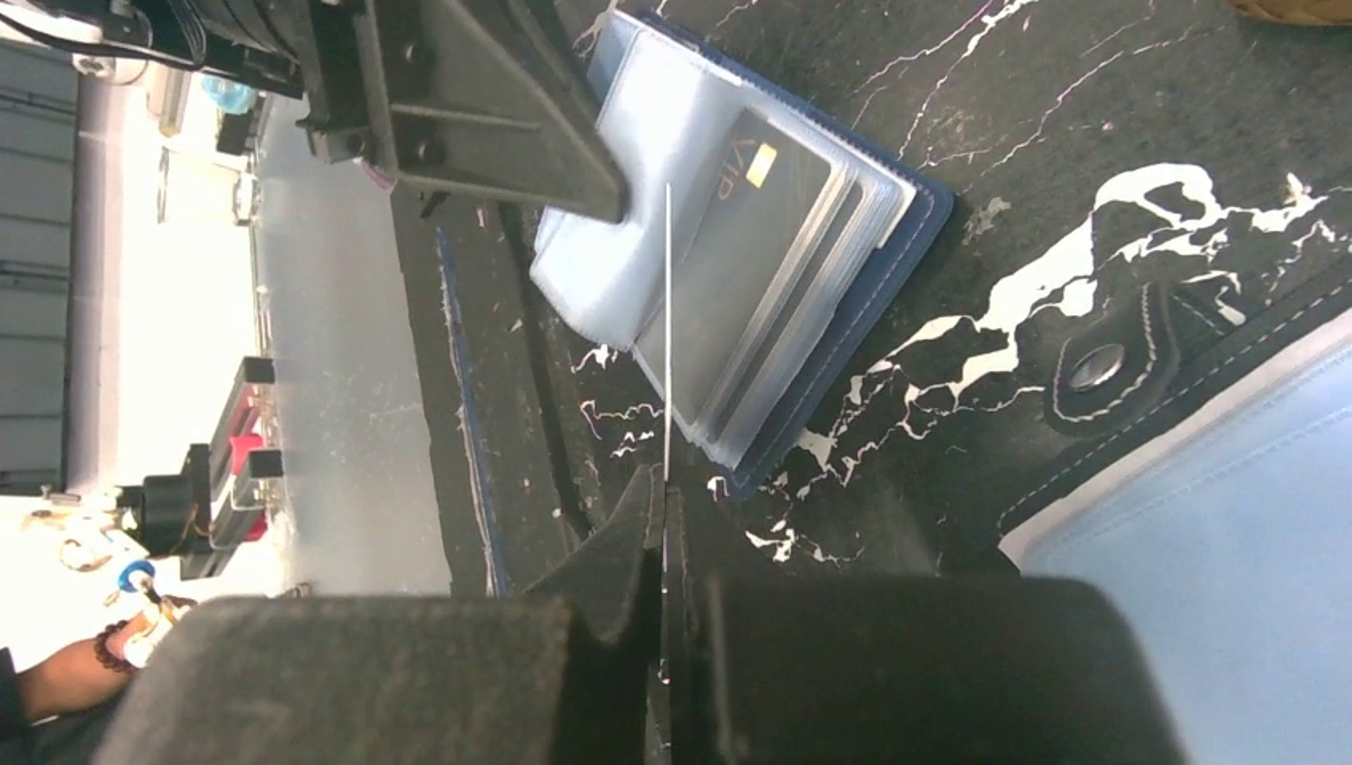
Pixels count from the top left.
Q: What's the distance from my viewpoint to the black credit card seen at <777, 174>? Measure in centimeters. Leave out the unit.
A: 19.0
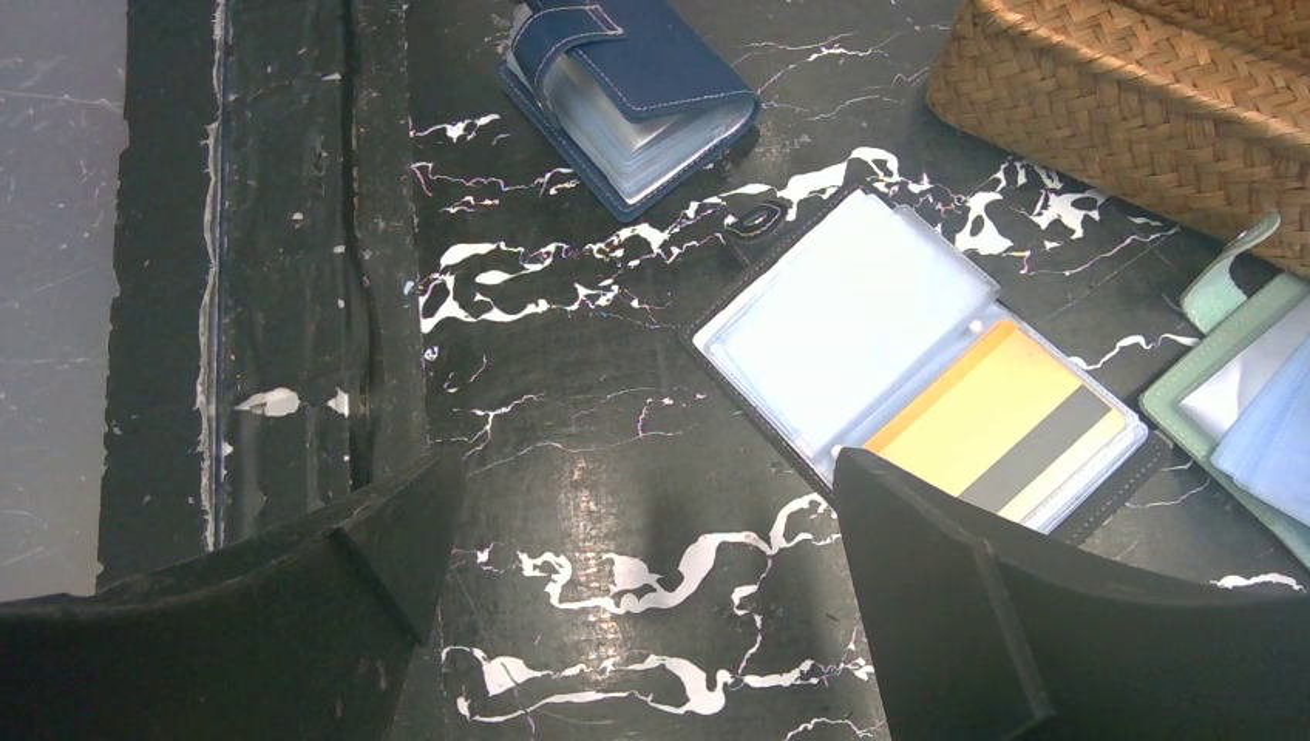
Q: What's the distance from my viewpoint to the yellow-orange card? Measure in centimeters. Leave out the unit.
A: 24.0
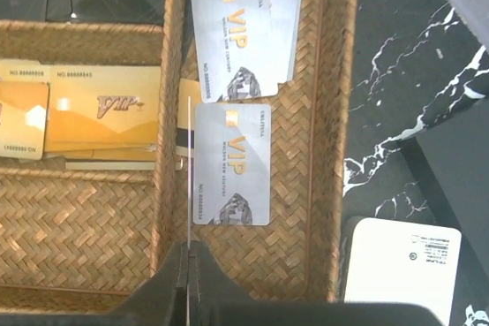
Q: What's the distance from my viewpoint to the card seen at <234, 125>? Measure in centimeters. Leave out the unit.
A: 26.9
